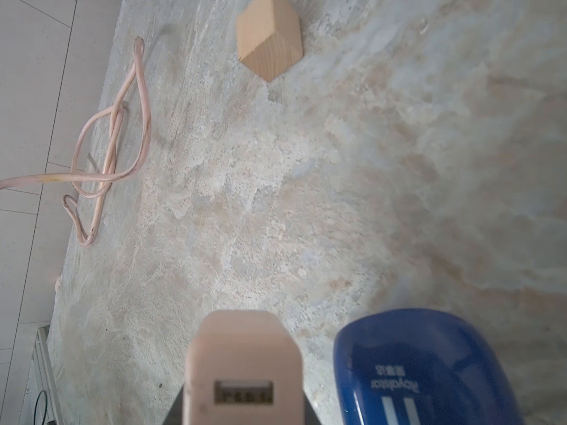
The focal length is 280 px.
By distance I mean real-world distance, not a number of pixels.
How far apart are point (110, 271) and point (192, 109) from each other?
0.225 m

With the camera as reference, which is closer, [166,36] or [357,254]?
[357,254]

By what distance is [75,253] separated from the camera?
0.412m

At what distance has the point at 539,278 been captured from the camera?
0.360ft

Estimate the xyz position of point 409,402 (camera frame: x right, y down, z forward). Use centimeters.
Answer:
(4.0, 5.8, 9.5)

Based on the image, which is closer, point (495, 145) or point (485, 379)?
point (485, 379)

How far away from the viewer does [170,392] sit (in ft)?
0.719

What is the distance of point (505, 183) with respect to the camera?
118 mm

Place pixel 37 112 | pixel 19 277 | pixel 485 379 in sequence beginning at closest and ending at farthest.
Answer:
pixel 485 379
pixel 37 112
pixel 19 277

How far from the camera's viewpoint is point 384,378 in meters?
0.101

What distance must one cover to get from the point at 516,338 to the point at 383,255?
0.166ft

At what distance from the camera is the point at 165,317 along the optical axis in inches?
9.36

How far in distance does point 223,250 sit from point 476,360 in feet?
0.500

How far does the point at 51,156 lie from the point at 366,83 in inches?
21.62

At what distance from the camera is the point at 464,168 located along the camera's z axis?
0.415ft

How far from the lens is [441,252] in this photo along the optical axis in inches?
4.97

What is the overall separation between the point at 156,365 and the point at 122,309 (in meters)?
0.094

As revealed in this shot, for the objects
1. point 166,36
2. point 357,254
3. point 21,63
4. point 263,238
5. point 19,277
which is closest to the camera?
point 357,254

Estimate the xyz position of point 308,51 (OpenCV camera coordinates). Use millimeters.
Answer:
(13, -91, 180)

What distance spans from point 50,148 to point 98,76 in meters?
0.149

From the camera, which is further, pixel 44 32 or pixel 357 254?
pixel 44 32

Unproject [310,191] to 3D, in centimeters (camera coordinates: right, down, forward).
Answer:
(1.4, -1.0, 16.6)

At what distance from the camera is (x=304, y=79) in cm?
17.8
